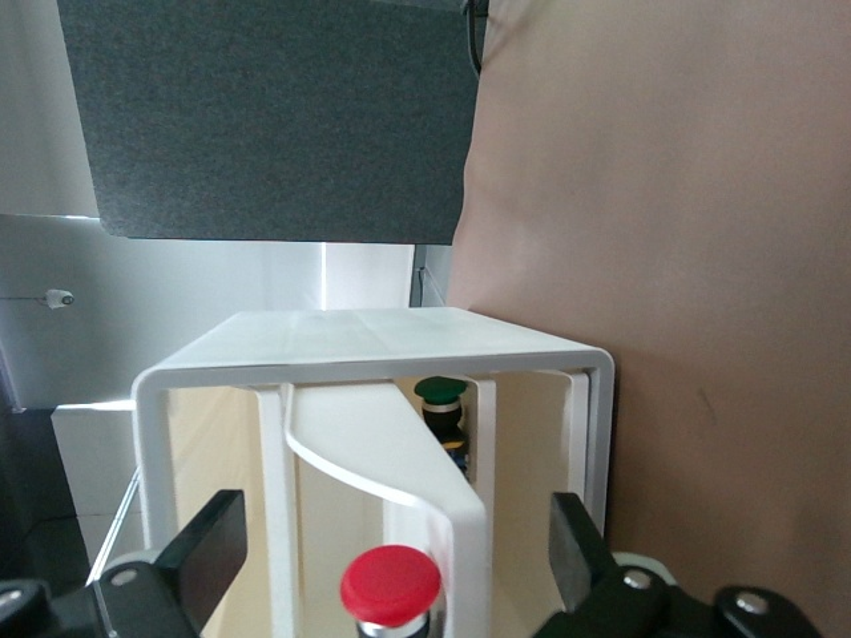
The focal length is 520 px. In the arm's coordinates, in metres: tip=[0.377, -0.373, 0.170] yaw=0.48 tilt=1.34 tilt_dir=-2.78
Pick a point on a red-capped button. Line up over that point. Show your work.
Red-capped button: at (391, 584)
Spot straight below the gripper: (447, 514)
Offset right in the image ≈ -0.022 m
Offset up in the image ≈ -0.031 m
Image right, in the arm's axes = (cos(yaw), sin(yaw)) = (cos(0.48), sin(0.48)) = (0.887, 0.462)
Image up, in the arm's axes = (-sin(yaw), cos(yaw)) = (-0.462, 0.887)
Move = offset right × image right + offset up × image up = -0.022 × (0.887, 0.462) + (-0.031) × (-0.462, 0.887) = (-0.005, -0.038) m
New position = tip + move = (0.377, -0.373) + (-0.005, -0.038) = (0.372, -0.411) m
Length of the move = √((-0.005)² + (-0.038)²) = 0.038 m
Lined up before moving (within 0.02 m)? 0.038 ≥ 0.02, so no
